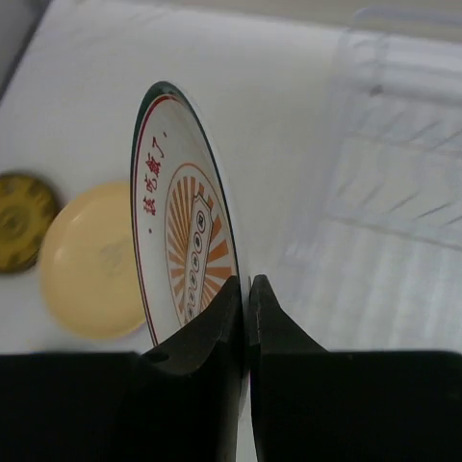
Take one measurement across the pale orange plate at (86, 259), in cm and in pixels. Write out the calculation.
True size ≈ 18.7 cm
Edges: (79, 196), (97, 338)
Apparent size = √((97 - 79)² + (338 - 196)²) = 143 px
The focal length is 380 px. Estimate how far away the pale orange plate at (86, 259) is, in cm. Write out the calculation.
Depth = focal length · true size / apparent size = 380 · 18.7 / 143 = 49.7 cm
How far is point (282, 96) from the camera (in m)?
0.498
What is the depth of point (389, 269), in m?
0.419
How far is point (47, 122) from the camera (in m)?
0.579
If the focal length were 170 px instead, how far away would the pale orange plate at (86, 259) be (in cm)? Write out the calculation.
Depth = focal length · true size / apparent size = 170 · 18.7 / 143 = 22.2 cm
